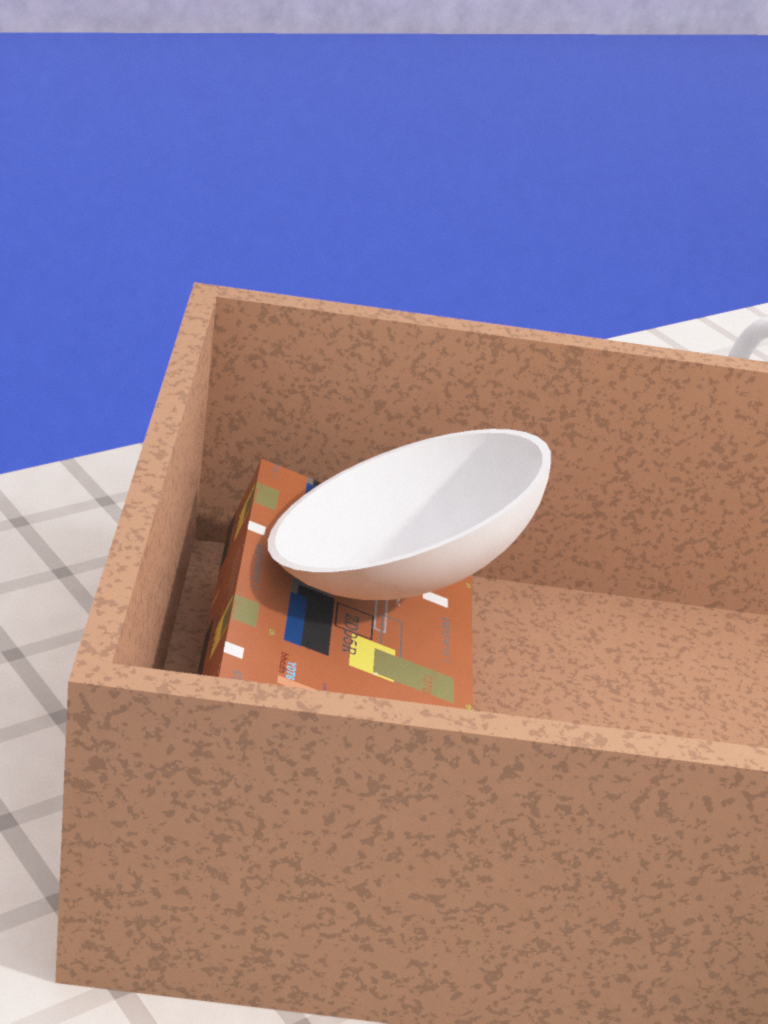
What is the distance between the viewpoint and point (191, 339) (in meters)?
0.64

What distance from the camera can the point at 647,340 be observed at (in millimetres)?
973

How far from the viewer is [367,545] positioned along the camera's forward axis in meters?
0.65

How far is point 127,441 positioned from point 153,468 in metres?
1.72

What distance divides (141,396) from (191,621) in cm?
170.4

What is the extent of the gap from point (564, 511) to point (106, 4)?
3.18 metres

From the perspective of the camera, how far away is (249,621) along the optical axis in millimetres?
591

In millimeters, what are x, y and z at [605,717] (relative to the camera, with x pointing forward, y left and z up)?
(669, -88, -81)

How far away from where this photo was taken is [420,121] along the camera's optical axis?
11.346 feet

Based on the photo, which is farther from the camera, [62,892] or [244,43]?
[244,43]

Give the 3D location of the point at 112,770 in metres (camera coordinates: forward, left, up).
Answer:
(0.478, 0.077, -0.073)

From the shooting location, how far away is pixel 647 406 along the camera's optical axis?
69.2 cm

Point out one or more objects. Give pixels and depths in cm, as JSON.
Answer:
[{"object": "bowl", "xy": [414, 515], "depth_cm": 65.8}]

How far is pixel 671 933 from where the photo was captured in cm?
50.4

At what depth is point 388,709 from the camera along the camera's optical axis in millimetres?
469

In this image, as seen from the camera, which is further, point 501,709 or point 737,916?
point 501,709

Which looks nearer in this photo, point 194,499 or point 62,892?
point 62,892

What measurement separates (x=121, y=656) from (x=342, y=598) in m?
0.15
